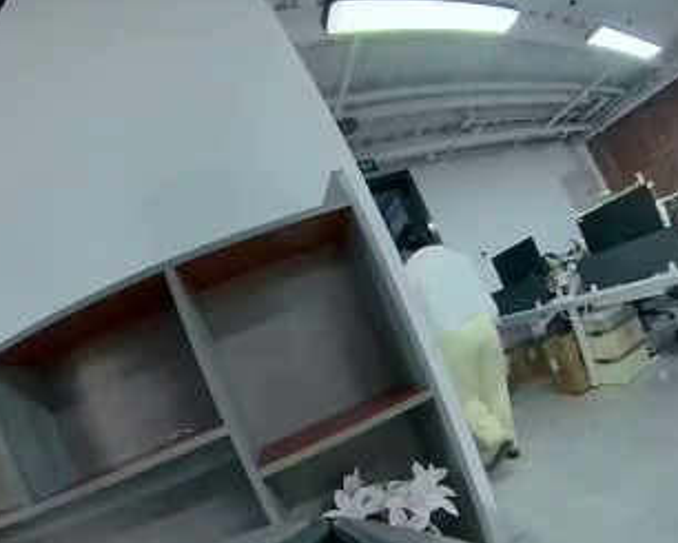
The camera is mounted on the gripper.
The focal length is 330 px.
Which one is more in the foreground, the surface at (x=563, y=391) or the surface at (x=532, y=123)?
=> That's the surface at (x=563, y=391).
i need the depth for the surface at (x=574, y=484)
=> 1.26 meters, roughly.
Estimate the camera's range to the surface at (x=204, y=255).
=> The camera is 0.42 meters from the surface at (x=204, y=255).
